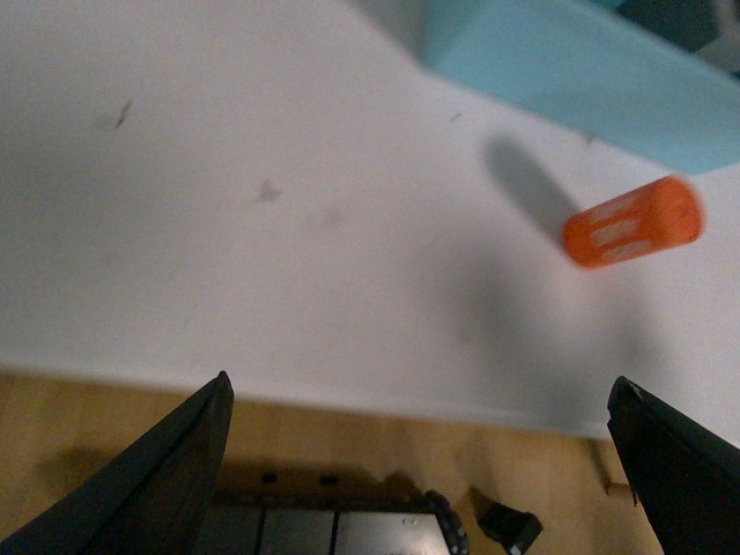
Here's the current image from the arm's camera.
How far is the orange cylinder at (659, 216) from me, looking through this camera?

11.3 in or so.

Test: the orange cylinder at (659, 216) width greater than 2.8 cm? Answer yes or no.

yes

